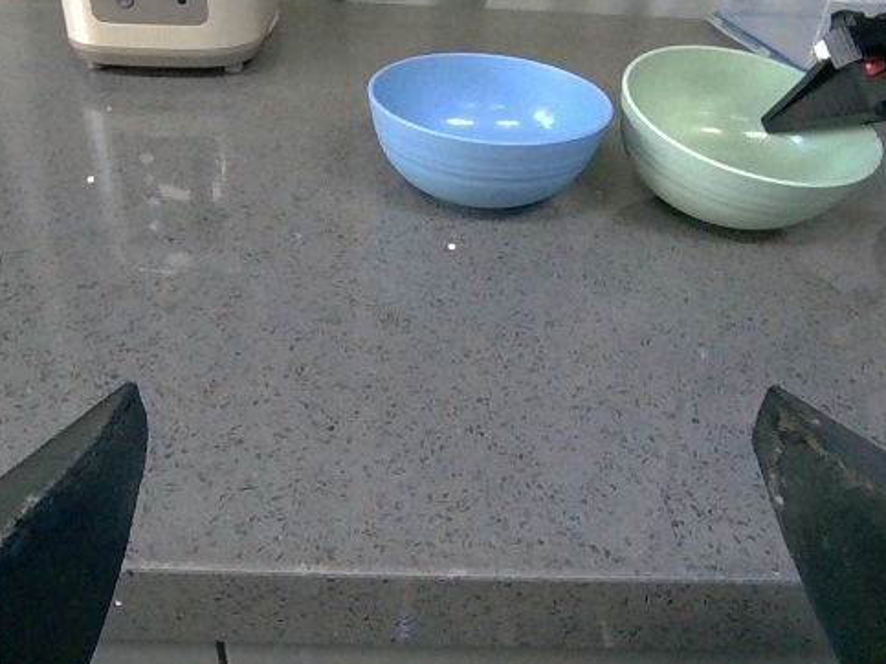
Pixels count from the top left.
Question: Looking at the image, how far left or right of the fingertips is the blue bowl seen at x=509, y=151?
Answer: 5.6 cm right to line up with the blue bowl seen at x=509, y=151.

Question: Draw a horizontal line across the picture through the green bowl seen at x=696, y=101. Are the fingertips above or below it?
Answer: In the picture, the fingertips are below the green bowl seen at x=696, y=101.

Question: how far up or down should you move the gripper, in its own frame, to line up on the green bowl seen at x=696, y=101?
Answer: The up/down offset of the green bowl seen at x=696, y=101 from the tool axis, in the gripper's own frame, is 7.8 cm down.

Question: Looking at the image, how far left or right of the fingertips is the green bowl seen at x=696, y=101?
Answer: 19.8 cm right to line up with the green bowl seen at x=696, y=101.

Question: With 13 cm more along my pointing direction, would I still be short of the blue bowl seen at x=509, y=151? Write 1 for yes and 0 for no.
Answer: 1

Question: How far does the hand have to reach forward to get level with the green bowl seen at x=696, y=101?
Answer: About 38.0 cm, forward only.

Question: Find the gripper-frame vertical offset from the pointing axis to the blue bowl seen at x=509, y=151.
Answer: In the gripper's own frame, the vertical correction needed to align with the blue bowl seen at x=509, y=151 is 6.3 cm down.

